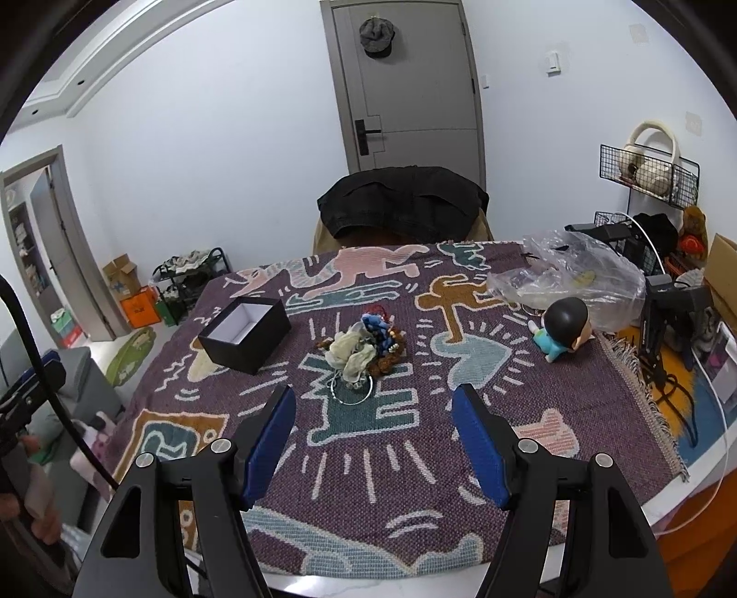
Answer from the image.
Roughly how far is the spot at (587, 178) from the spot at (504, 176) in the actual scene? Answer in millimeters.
Approximately 723 mm.
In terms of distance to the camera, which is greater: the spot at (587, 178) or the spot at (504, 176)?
The spot at (504, 176).
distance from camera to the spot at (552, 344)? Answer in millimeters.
Approximately 310 mm.
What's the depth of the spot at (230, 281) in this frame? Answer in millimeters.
Approximately 640 mm.
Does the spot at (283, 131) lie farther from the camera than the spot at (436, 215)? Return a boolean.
True
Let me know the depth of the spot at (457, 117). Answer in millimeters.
Approximately 1388 mm.
